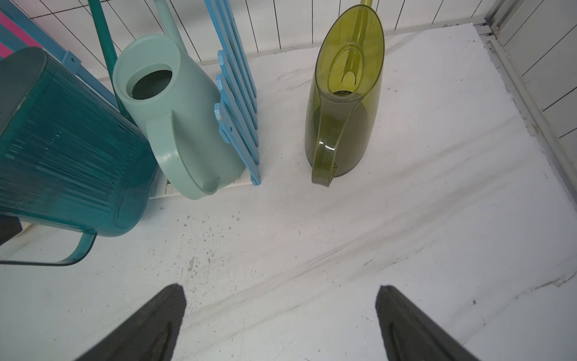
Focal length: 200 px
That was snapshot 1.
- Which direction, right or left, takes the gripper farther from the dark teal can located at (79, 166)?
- Right
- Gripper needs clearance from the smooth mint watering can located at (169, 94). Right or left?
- Right
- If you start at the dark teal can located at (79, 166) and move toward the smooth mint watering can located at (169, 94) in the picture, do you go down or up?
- Up
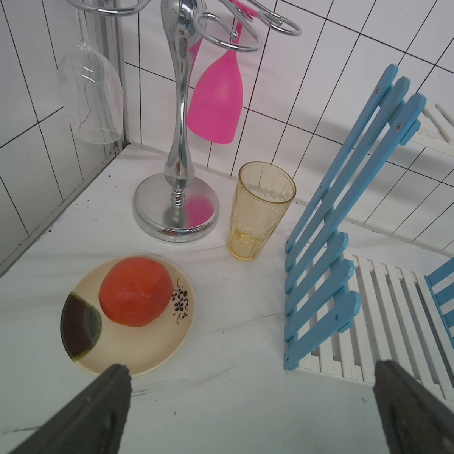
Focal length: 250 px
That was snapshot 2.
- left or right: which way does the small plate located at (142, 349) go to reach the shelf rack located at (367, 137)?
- Right
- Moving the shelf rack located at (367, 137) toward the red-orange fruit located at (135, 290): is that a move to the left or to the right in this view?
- Left
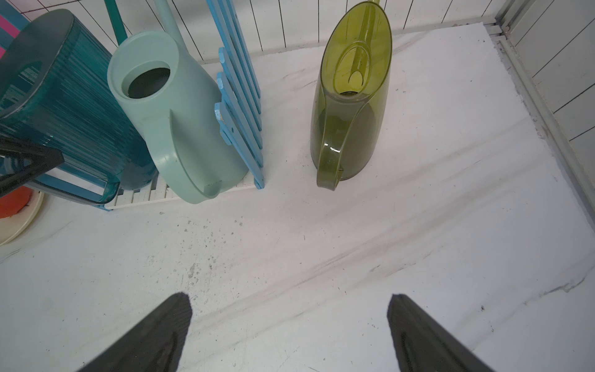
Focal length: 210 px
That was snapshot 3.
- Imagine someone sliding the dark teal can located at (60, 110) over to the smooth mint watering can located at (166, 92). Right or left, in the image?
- Right
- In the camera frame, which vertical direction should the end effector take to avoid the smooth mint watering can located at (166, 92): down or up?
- Down
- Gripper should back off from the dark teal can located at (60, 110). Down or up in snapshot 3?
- Down
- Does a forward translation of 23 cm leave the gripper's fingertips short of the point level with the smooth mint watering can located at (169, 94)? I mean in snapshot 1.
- No
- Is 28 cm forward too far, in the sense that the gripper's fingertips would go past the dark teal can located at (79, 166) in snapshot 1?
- Yes
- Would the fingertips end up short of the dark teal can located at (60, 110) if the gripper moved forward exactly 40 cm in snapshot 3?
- No
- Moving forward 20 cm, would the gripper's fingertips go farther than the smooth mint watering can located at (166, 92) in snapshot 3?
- Yes
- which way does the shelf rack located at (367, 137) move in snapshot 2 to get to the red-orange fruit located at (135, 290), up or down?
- Down
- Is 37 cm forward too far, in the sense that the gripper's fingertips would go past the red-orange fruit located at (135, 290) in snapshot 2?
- Yes
